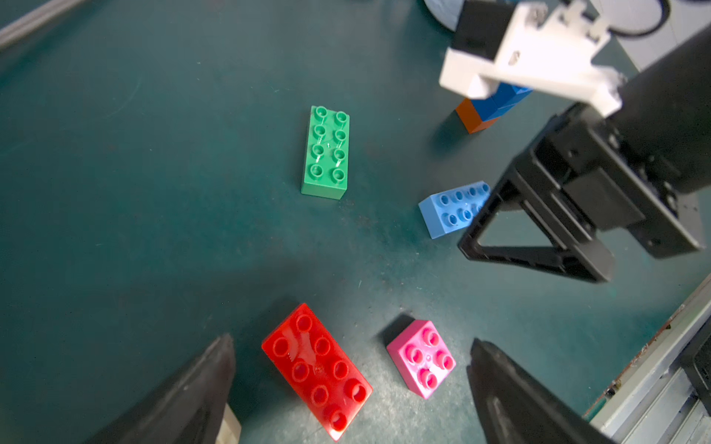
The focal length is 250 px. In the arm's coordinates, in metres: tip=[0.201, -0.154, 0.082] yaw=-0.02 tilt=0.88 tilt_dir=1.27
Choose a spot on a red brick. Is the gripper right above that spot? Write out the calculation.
Red brick: pixel (317, 369)
Going straight down, the gripper lands at: (324, 344)
Offset right in the image ≈ -0.003 m
Offset up in the image ≈ -0.011 m
Image right, in the arm's axes = (cos(yaw), sin(yaw)) = (cos(-0.02), sin(-0.02)) = (1.000, -0.020)
Image up, in the arm's axes = (-sin(yaw), cos(yaw)) = (0.020, 1.000)
Move = offset right * image right + offset up * image up = -0.003 * (1.000, -0.020) + (-0.011) * (0.020, 1.000) = (-0.003, -0.011) m
New position = tip + move = (0.201, -0.154) + (-0.003, -0.011) = (0.198, -0.165) m
Distance to move = sqrt((-0.003)^2 + (-0.011)^2) = 0.011 m
Lined up (within 0.02 m)? 0.011 < 0.02, so yes
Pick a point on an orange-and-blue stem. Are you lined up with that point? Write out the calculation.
Orange-and-blue stem: pixel (489, 107)
Going straight down, the gripper lands at: (324, 344)
Offset right in the image ≈ 0.151 m
Offset up in the image ≈ 0.190 m
Image right, in the arm's axes = (cos(yaw), sin(yaw)) = (cos(-0.02), sin(-0.02)) = (1.000, -0.020)
Image up, in the arm's axes = (-sin(yaw), cos(yaw)) = (0.020, 1.000)
Move = offset right * image right + offset up * image up = 0.151 * (1.000, -0.020) + 0.190 * (0.020, 1.000) = (0.155, 0.187) m
New position = tip + move = (0.201, -0.154) + (0.155, 0.187) = (0.356, 0.033) m
Distance to move = sqrt(0.155^2 + 0.187^2) = 0.243 m
Lined up (within 0.02 m)? 0.243 >= 0.02, so no
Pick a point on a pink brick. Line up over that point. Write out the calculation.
Pink brick: pixel (421, 357)
Going straight down, the gripper lands at: (324, 344)
Offset right in the image ≈ 0.062 m
Offset up in the image ≈ -0.008 m
Image right, in the arm's axes = (cos(yaw), sin(yaw)) = (cos(-0.02), sin(-0.02)) = (1.000, -0.020)
Image up, in the arm's axes = (-sin(yaw), cos(yaw)) = (0.020, 1.000)
Move = offset right * image right + offset up * image up = 0.062 * (1.000, -0.020) + (-0.008) * (0.020, 1.000) = (0.062, -0.009) m
New position = tip + move = (0.201, -0.154) + (0.062, -0.009) = (0.263, -0.163) m
Distance to move = sqrt(0.062^2 + (-0.009)^2) = 0.063 m
Lined up before moving (within 0.02 m)? 0.063 >= 0.02, so no
